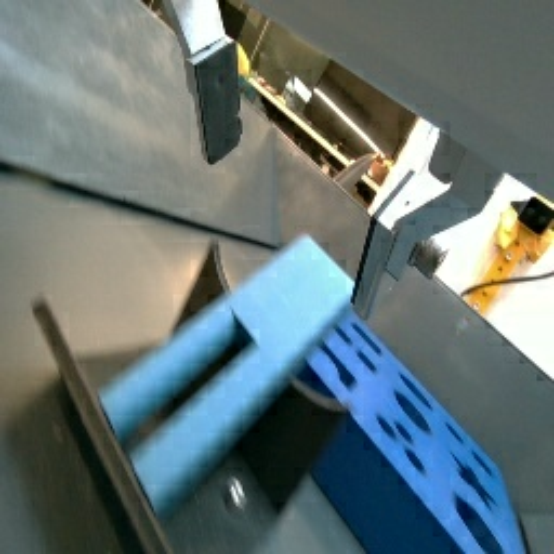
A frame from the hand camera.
The spot at pixel (371, 399) is how far from the camera?
1: 5.9 inches
2: 11.3 inches
3: 21.5 inches
2
From the camera's point of view, is the spot at pixel (249, 485) or the spot at pixel (152, 340) farther away?
1: the spot at pixel (249, 485)
2: the spot at pixel (152, 340)
2
does the spot at pixel (210, 48) exceed 9.3 inches in distance from the camera
1: Yes
2: No
2
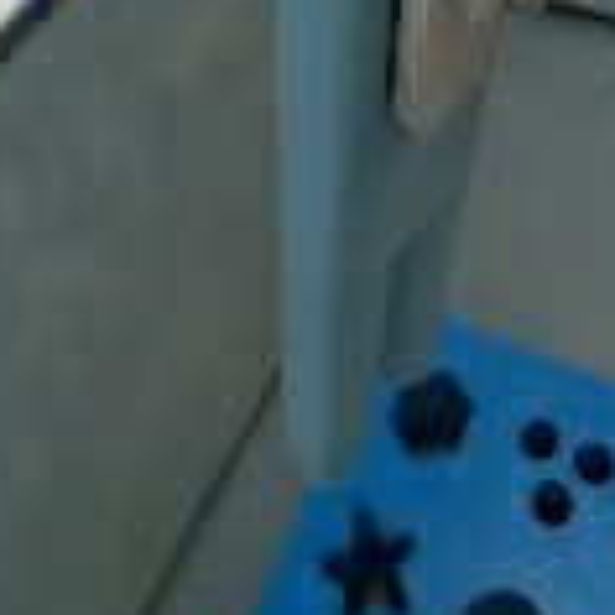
The spot at pixel (591, 377) is how far from the camera?
1: 30.6 inches
2: 57.9 inches
3: 16.2 inches
3
does the spot at pixel (513, 409) exceed 20 inches in distance from the camera
1: No
2: Yes
1
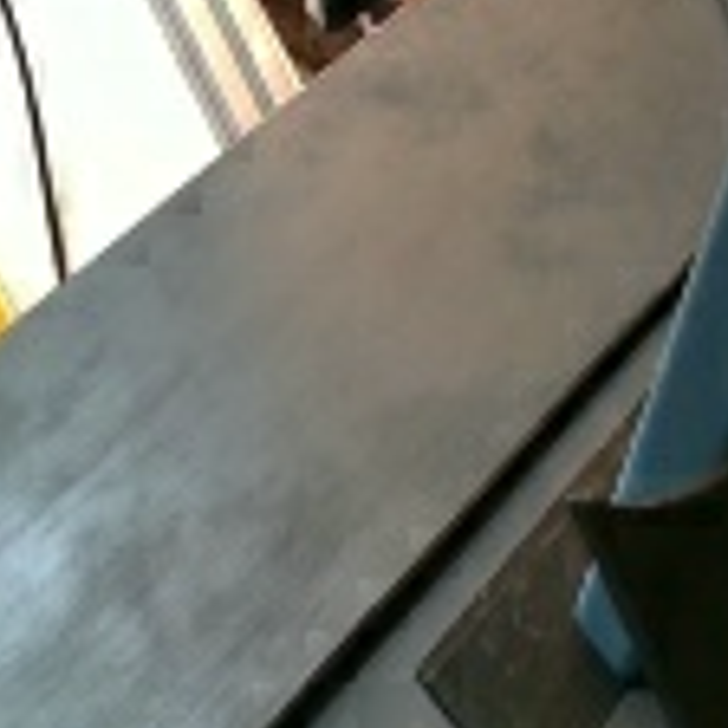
The spot at pixel (555, 419) is how far from the camera?
1: 16.4 inches
2: 37.6 inches
3: 56.9 inches
4: 24.8 inches
1
does the spot at pixel (3, 68) exceed 50 inches in distance from the camera
1: No
2: Yes
1
